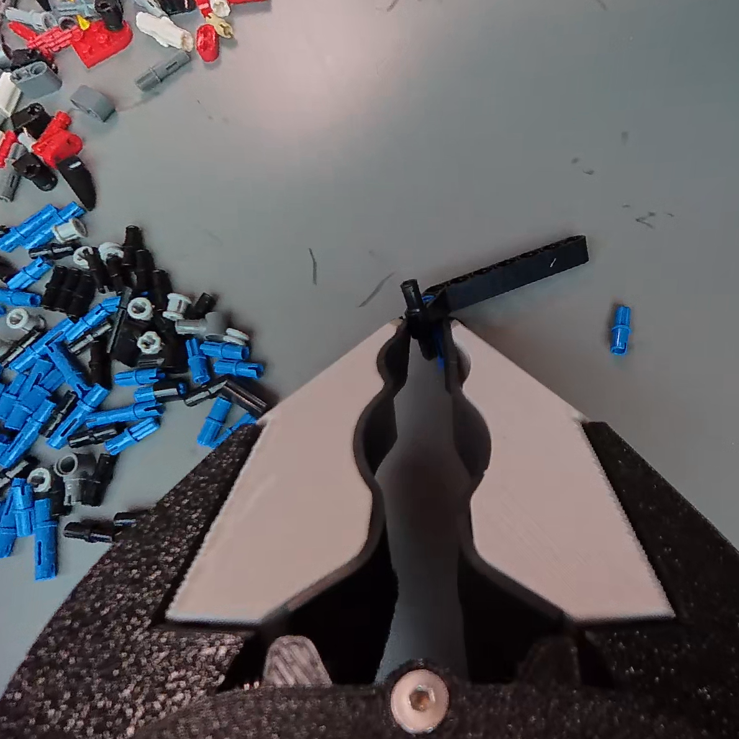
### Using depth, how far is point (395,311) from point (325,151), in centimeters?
About 7.2 cm.

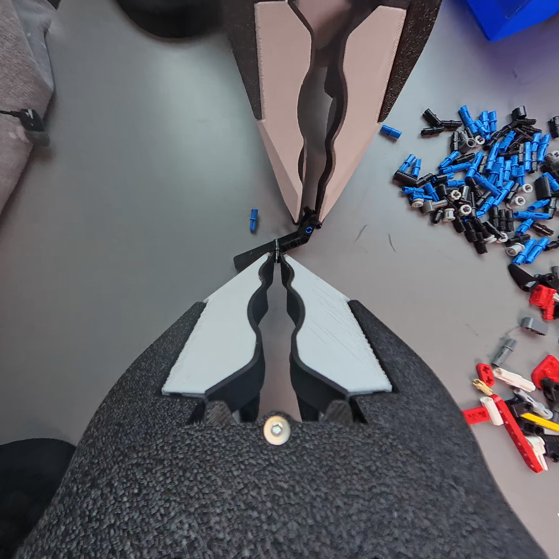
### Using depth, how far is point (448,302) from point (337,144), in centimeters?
About 13.8 cm.

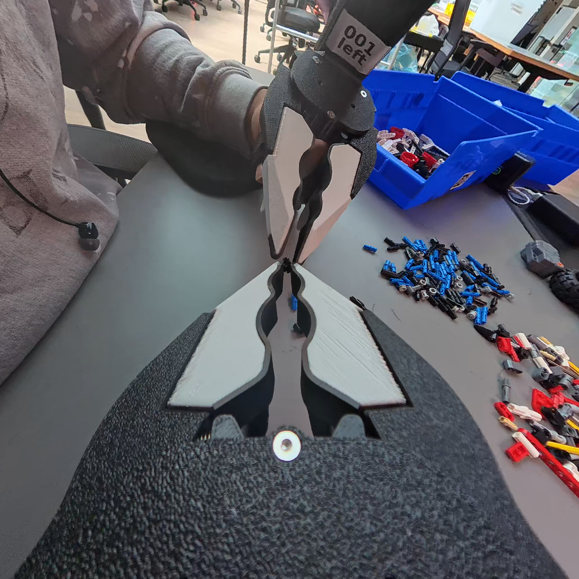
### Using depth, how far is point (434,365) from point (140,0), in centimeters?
About 47.2 cm.

